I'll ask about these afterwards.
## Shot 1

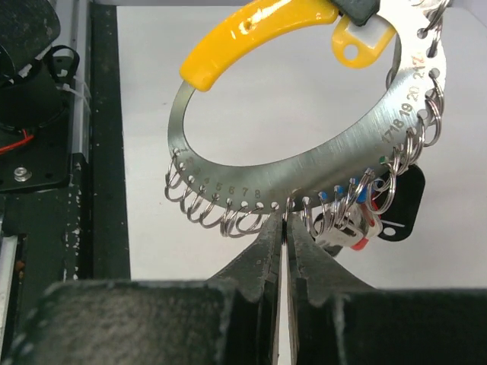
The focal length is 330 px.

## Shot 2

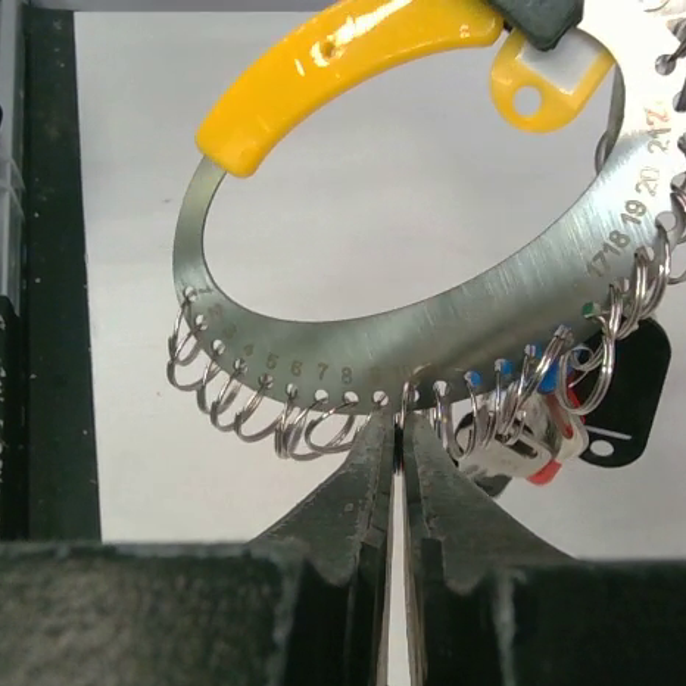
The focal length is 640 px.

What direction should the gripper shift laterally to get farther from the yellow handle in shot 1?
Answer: Left.
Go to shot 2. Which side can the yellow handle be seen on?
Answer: Right.
